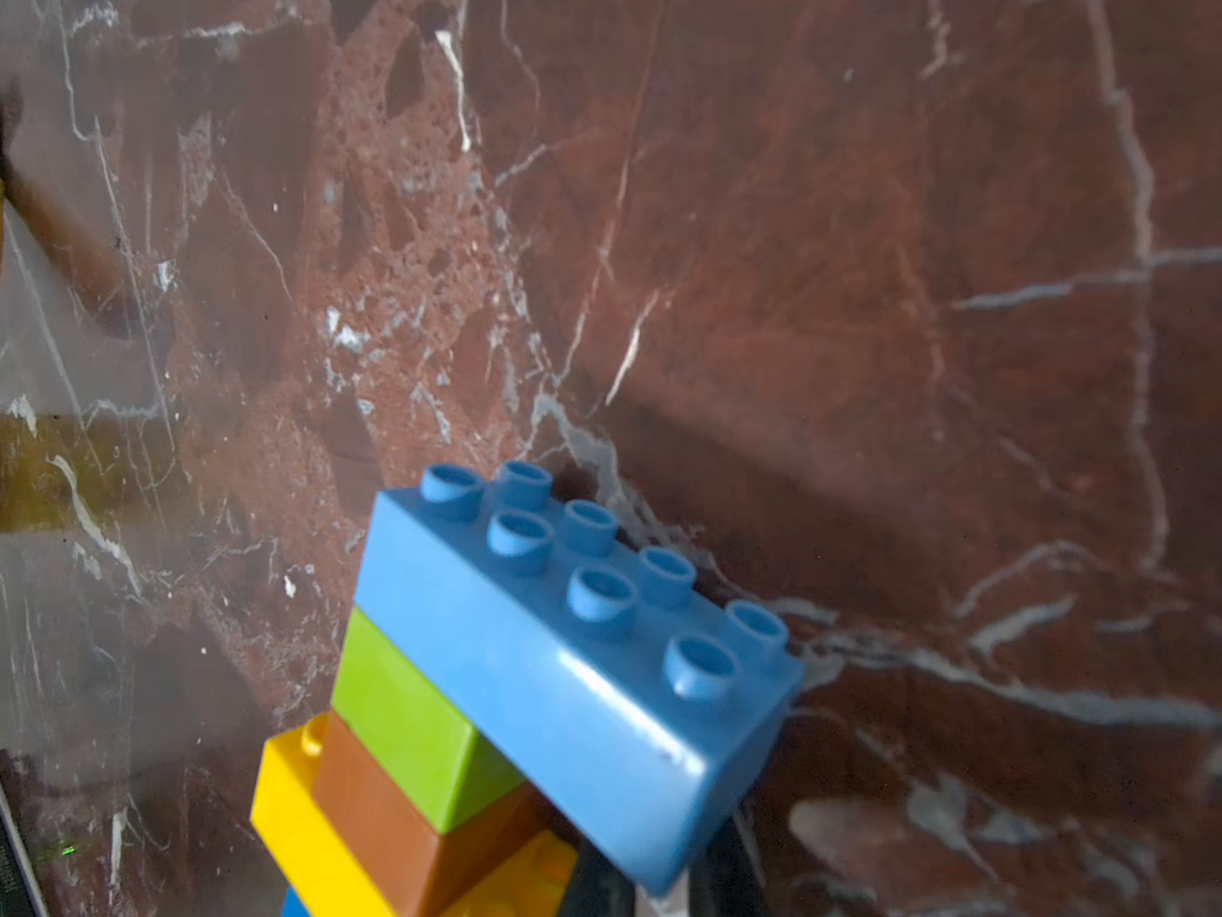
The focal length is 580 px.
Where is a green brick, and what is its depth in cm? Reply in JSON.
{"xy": [447, 767], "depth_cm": 8.4}
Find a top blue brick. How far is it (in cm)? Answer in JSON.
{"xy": [628, 689], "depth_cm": 6.7}
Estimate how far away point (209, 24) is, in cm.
17.9
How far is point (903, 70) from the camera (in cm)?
7.8
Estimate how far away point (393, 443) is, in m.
0.14
